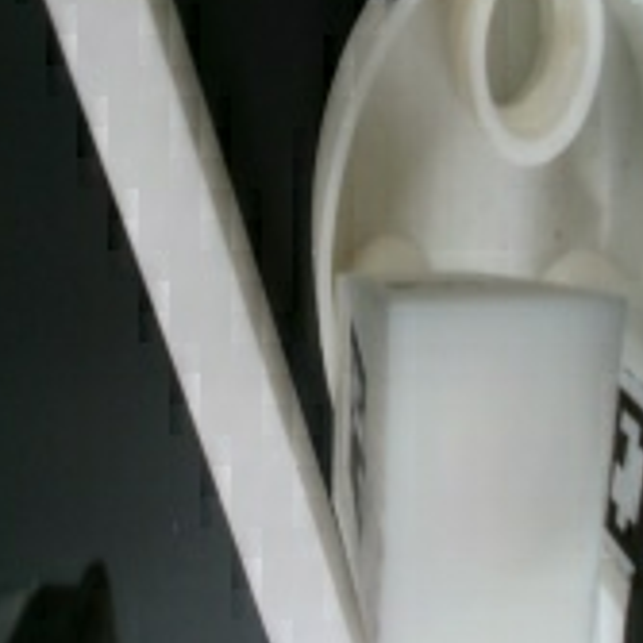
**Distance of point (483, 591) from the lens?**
From the viewpoint of this photo, point (483, 591) is 3.7 inches away.

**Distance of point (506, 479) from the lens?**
From the viewpoint of this photo, point (506, 479) is 3.6 inches away.

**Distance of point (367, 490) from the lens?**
From the viewpoint of this photo, point (367, 490) is 4.0 inches away.

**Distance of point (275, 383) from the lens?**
From the viewpoint of this photo, point (275, 383) is 6.2 inches away.

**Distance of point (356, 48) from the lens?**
From the viewpoint of this photo, point (356, 48) is 6.1 inches away.

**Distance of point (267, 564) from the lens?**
From the viewpoint of this photo, point (267, 564) is 6.4 inches away.

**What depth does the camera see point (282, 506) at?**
The distance from the camera to point (282, 506) is 6.3 inches.

